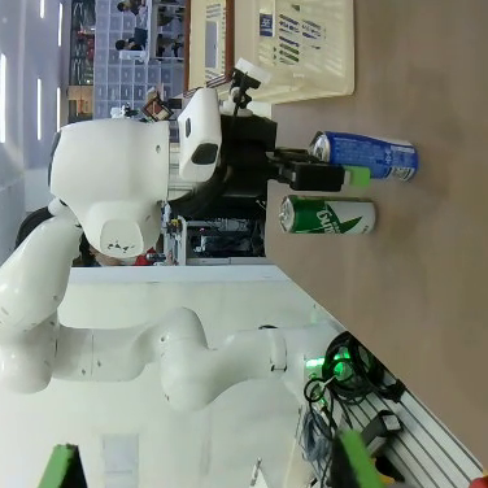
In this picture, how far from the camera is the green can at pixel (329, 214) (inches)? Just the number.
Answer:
22.9
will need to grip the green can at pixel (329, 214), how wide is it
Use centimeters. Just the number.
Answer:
4.6
